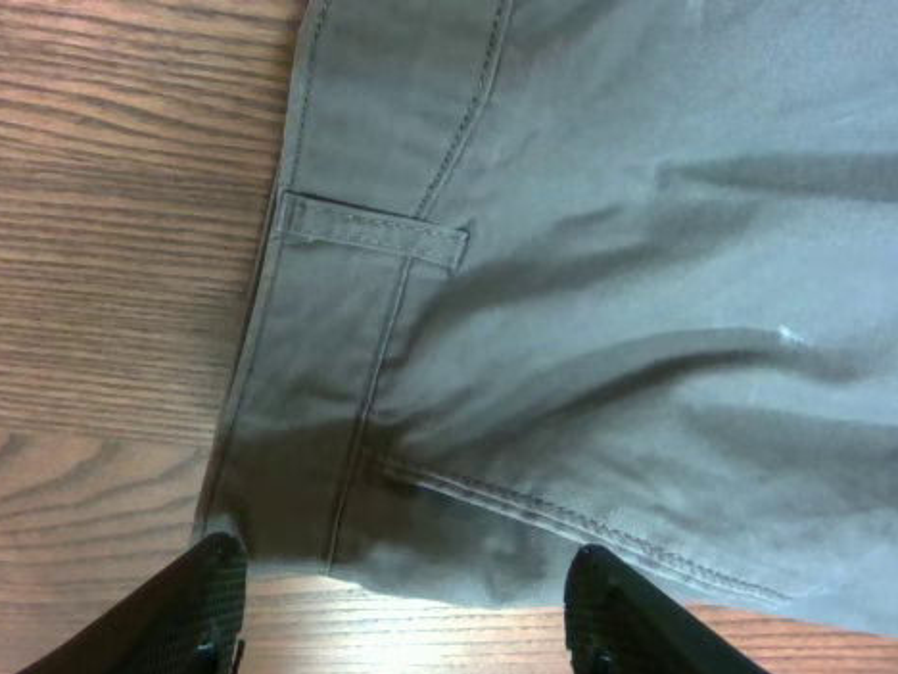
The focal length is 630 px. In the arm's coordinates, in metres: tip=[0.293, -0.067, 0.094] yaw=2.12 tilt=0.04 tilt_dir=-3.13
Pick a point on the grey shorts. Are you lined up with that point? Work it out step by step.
Grey shorts: at (636, 327)
Going straight down, the gripper lands at: (402, 321)
Gap right in the image ~ 0.071 m
Gap up in the image ~ -0.003 m
Image right, in the arm's axes = (cos(yaw), sin(yaw)) = (cos(2.12), sin(2.12)) = (-0.522, 0.853)
Image up, in the arm's axes = (-sin(yaw), cos(yaw)) = (-0.853, -0.522)
Move = gap right * image right + gap up * image up = 0.071 * (-0.522, 0.853) + (-0.003) * (-0.853, -0.522) = (-0.035, 0.062) m
Target = tip + move = (0.293, -0.067) + (-0.035, 0.062) = (0.258, -0.005) m
Length of the move = sqrt((-0.035)**2 + 0.062**2) = 0.071 m
Lined up (within 0.02 m)? 0.071 >= 0.02, so no
